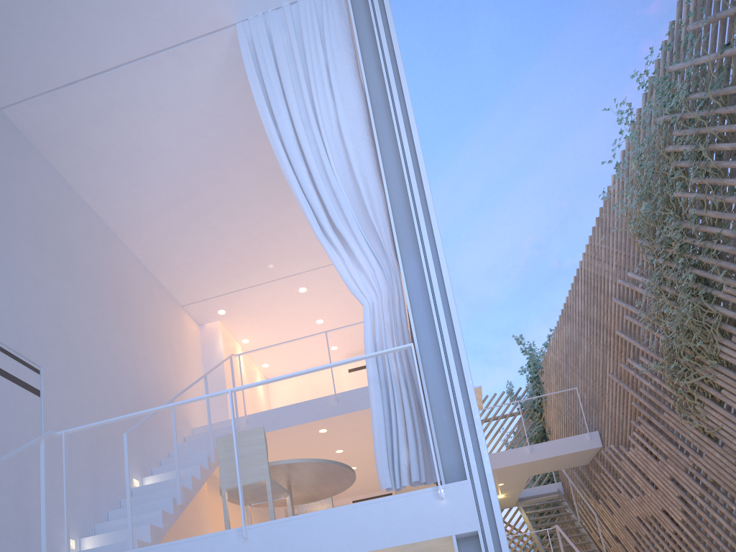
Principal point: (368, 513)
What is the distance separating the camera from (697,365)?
366 cm

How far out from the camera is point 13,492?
2451 millimetres

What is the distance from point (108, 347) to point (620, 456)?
4.07 m

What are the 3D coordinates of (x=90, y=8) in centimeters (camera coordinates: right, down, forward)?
(-118, -214, 251)

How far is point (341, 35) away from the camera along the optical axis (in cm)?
249

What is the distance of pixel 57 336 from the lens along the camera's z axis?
2940 mm

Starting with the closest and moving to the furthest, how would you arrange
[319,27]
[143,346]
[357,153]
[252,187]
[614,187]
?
[357,153] < [319,27] < [252,187] < [143,346] < [614,187]

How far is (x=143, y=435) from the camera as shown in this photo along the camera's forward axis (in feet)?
11.7

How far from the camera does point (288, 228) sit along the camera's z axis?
3.90 meters

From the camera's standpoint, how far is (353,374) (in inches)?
219

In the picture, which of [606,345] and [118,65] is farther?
[606,345]

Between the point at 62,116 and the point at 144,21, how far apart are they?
2.18 ft

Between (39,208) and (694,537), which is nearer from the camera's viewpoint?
(39,208)

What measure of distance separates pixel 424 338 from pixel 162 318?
9.02 feet

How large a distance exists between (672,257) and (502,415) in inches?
160

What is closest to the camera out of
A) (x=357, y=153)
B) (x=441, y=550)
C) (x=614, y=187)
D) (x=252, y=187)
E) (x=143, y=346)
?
(x=441, y=550)

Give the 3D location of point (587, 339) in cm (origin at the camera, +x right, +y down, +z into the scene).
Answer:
(209, -166, 563)

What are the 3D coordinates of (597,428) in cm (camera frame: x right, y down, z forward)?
(223, -83, 575)

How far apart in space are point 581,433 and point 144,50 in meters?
5.03

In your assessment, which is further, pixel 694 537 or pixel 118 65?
pixel 694 537

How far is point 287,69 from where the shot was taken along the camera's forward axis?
2498mm

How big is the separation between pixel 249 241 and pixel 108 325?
1151 millimetres

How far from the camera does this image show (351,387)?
5538mm
